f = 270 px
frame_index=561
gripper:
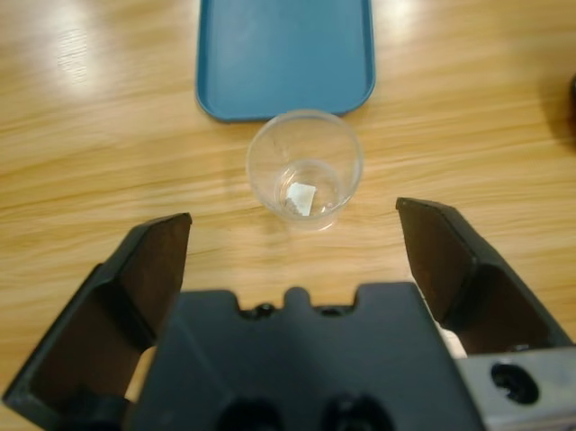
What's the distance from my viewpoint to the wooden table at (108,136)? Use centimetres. ~27.9 centimetres
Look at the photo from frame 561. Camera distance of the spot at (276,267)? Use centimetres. ~24.4 centimetres
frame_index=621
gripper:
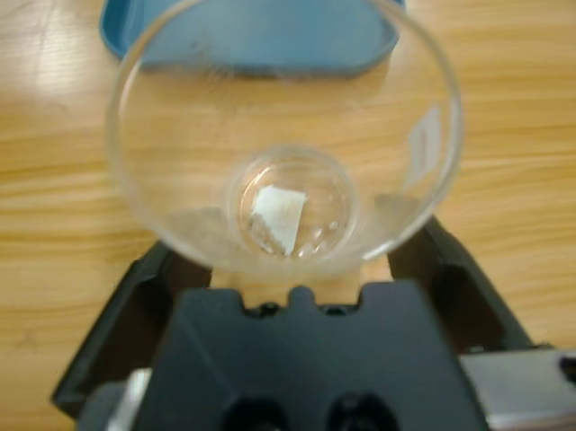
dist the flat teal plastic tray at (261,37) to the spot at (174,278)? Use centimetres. ~14.6 centimetres
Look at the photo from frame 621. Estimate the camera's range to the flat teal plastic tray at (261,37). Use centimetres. ~15.3 centimetres
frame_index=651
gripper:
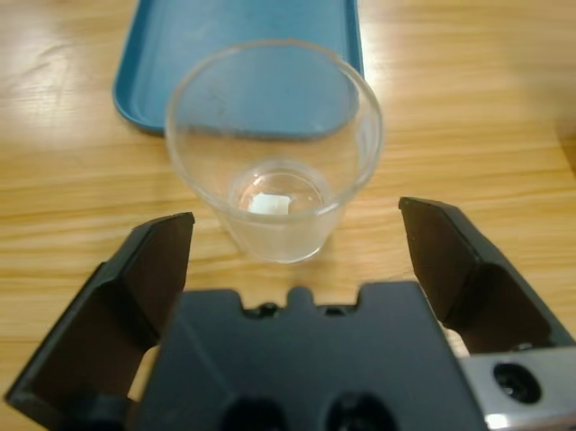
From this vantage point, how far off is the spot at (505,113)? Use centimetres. ~20.0 centimetres
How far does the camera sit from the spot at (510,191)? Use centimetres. ~18.1 centimetres
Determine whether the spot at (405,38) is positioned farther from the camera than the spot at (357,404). yes
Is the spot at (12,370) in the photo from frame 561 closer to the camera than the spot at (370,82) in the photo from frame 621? no
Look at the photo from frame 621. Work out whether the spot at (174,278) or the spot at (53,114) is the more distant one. the spot at (53,114)
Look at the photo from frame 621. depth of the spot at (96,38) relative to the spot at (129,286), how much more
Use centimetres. ~8.1 centimetres
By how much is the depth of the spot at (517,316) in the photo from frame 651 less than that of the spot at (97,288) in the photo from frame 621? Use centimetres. 6.3 centimetres
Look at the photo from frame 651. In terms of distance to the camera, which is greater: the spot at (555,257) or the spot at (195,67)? the spot at (195,67)
